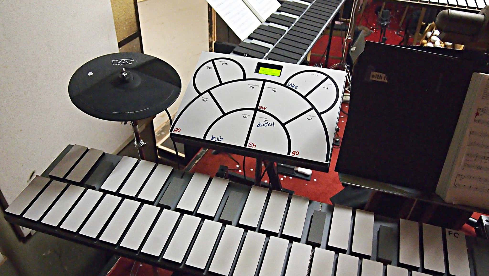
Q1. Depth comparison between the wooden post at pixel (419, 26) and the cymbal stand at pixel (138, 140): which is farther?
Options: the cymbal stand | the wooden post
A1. the wooden post

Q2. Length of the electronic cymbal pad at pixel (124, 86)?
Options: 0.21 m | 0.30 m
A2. 0.30 m

